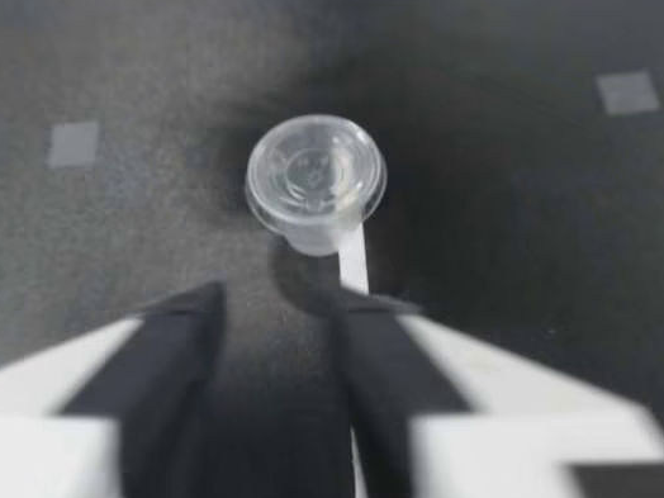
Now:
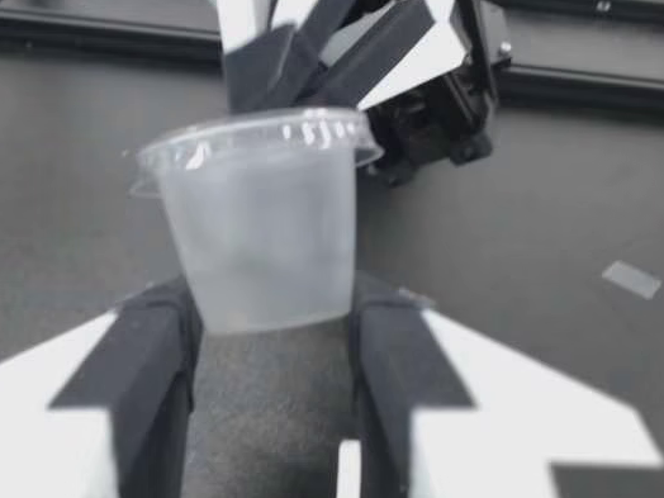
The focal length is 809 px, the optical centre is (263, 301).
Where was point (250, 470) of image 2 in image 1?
[233, 194]
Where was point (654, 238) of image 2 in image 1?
out of view
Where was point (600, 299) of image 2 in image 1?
out of view
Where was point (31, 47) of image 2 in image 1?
out of view
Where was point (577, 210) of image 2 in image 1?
out of view
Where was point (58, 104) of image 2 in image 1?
out of view
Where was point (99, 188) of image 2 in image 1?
out of view
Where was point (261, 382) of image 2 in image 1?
[228, 90]
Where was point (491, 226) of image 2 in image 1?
out of view
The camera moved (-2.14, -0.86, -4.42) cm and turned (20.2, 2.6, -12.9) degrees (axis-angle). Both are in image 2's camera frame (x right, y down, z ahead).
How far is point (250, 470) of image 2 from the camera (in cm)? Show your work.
Match in image 1: (233, 194)
Lens distortion: small
Corrected for the turn = (233, 194) rotated by (-20.2, -2.6, 12.9) degrees = (188, 472)
Disparity in x = 188 - 250 = -62 px
Pixels from centre = 188 - 263 = -75 px
Depth = (focal length × move right - pixels from centre × move ahead) / disparity = (809 × (-2.14) - (-75) × (-4.42)) / (-62) = (-1731.26 - 331.5) / (-62) = -2062.76 / (-62) = 33.3 cm
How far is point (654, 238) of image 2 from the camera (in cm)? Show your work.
Match in image 1: out of view, so can't triangulate
Depth by eye ≈ 47.6 cm
